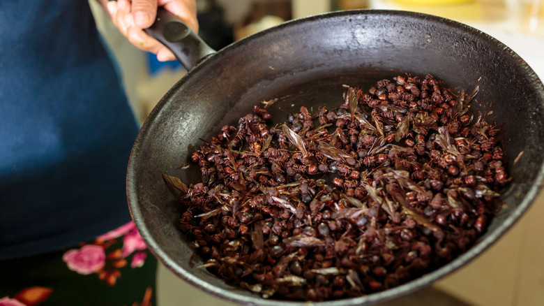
1. please estimate depth for the pan handle at (178, 39)
Round it.
47 centimeters.
